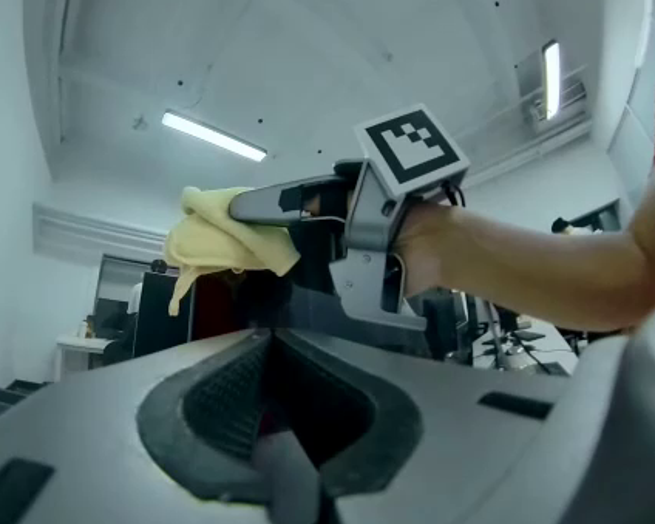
Work out whether the cloth seen at <220, 248> or point <382, 214> is the more distant one.
Answer:
cloth seen at <220, 248>
Are the camera and point <99, 65> separated by more than 2.5ft?
Answer:
Yes
Is point <359, 54> set back farther from the camera than point <340, 0>?
Answer:
Yes
How much distance separates the camera from point <178, 65> (feet)?
Answer:
4.9
What depth would a depth sensor at the camera report for point <380, 27> (feet)?
Answer:
5.3
